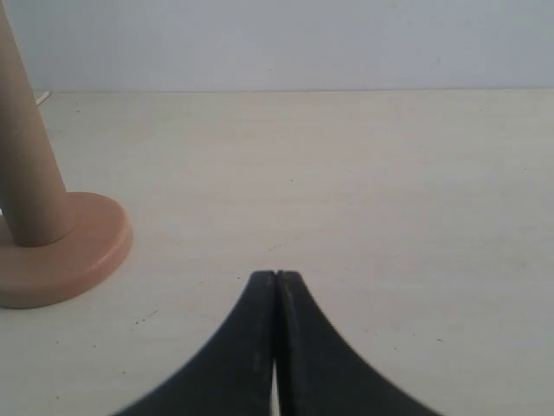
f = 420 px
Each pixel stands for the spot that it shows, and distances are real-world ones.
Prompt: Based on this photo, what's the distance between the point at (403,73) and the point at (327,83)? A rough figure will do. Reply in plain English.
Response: They're about 116 millimeters apart.

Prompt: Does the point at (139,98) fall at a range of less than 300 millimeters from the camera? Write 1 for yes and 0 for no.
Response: 0

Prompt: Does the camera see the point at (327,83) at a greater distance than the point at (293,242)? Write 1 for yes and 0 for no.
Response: 1

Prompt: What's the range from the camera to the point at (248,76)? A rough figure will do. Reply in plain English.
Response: 657 millimeters, roughly.

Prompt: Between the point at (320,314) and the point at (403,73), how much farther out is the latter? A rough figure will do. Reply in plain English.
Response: The gap is 561 millimeters.

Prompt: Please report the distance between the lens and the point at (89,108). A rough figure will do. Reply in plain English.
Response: It's roughly 631 millimeters from the lens.

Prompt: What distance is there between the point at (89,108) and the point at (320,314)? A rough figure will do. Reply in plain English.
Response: Roughly 626 millimeters.

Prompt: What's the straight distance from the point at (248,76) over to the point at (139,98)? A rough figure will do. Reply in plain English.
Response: Around 170 millimeters.

